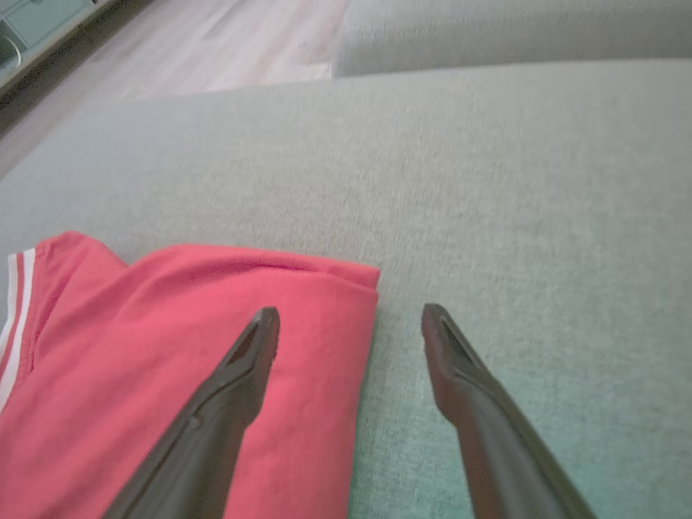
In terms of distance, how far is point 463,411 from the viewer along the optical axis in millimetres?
73

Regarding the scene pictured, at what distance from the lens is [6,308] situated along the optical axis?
26.2cm

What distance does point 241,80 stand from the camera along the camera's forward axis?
1.287 meters

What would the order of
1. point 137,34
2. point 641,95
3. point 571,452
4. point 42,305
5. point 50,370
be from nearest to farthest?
1. point 571,452
2. point 50,370
3. point 42,305
4. point 641,95
5. point 137,34

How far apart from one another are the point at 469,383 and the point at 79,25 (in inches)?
103.97

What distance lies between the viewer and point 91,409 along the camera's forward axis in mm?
147

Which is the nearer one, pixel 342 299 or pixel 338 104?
pixel 342 299

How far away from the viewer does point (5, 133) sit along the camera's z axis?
5.405 ft

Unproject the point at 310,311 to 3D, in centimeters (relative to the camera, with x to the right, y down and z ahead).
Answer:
(-1.4, 2.1, 14.2)

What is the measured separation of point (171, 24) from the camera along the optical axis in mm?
1896

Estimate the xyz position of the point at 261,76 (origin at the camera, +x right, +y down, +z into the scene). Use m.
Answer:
(-0.289, -0.624, 1.256)

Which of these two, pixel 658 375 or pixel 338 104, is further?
pixel 338 104

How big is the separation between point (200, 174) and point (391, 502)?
0.267m

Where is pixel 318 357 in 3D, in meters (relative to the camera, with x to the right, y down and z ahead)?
(-0.010, 0.038, 0.135)

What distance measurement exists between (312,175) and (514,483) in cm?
22.4

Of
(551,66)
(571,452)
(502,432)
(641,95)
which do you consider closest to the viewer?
(502,432)

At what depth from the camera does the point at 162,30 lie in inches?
73.87

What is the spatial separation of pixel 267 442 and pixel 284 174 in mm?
188

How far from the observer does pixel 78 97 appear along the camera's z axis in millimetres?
1641

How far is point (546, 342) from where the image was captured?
14.7cm

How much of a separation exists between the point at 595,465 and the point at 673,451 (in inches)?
1.08

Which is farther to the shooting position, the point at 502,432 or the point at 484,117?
the point at 484,117

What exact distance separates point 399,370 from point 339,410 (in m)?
0.037
